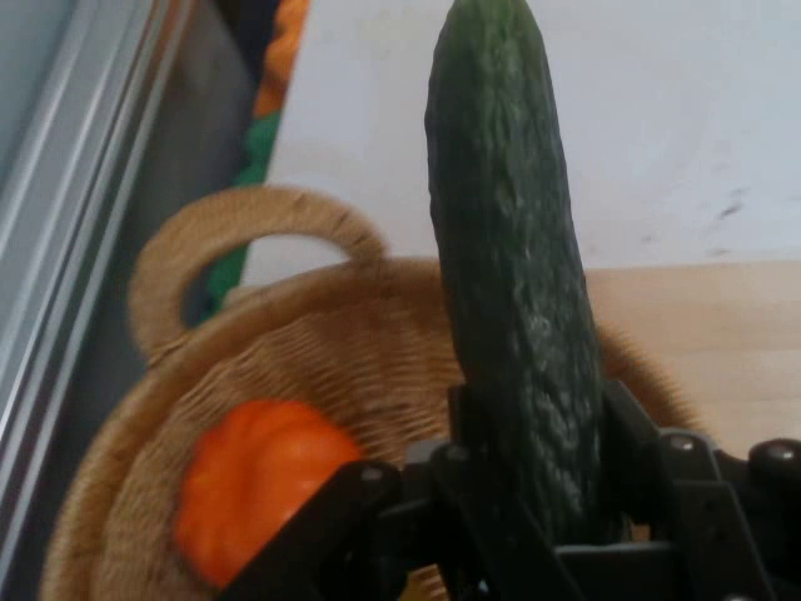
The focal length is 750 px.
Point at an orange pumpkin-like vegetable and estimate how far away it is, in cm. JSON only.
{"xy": [259, 463], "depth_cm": 27.7}
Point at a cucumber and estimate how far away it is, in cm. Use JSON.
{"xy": [513, 274], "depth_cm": 14.9}
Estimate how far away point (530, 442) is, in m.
0.15
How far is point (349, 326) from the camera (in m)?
0.32
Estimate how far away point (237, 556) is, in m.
0.27
